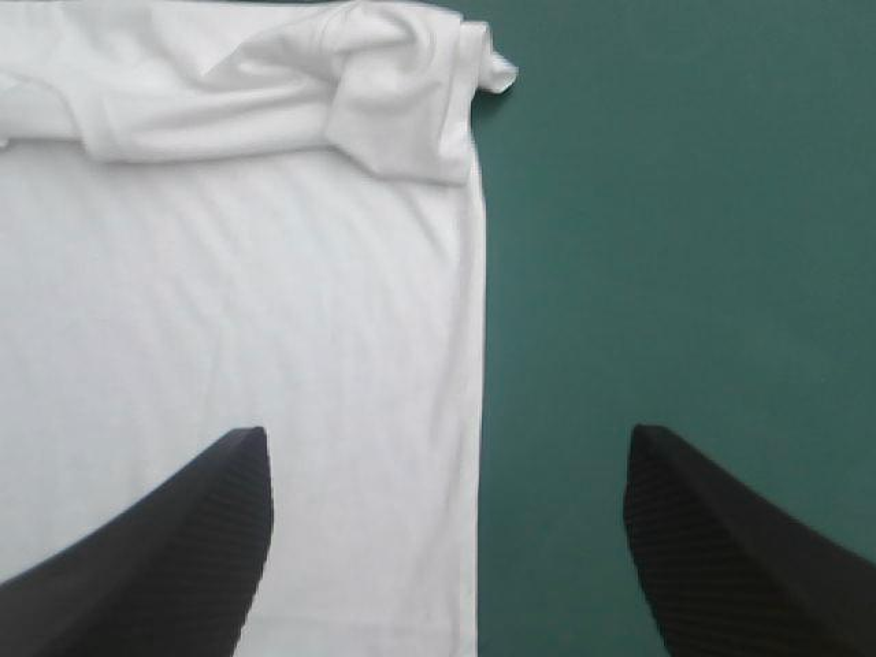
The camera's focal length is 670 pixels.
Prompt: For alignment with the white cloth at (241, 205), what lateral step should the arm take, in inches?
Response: It comes to 4.9 inches left.

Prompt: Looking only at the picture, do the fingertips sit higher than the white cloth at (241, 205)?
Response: No.

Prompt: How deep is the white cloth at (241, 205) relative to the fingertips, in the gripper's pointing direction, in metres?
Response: About 0.316 metres.

